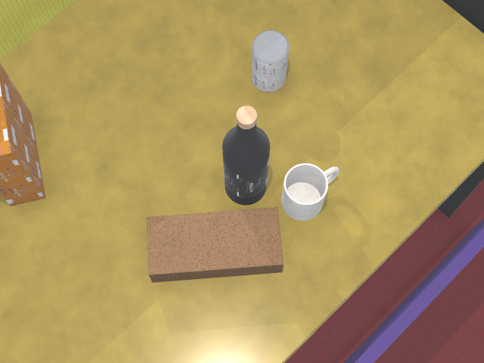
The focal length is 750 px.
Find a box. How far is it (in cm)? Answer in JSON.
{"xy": [214, 244], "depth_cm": 126.4}
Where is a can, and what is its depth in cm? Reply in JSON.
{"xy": [269, 60], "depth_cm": 131.5}
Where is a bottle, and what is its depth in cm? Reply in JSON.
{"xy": [246, 159], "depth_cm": 116.1}
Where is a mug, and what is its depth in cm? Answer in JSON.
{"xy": [305, 190], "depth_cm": 135.5}
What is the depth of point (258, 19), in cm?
148.4
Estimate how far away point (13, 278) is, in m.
1.304
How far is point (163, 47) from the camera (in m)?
1.462
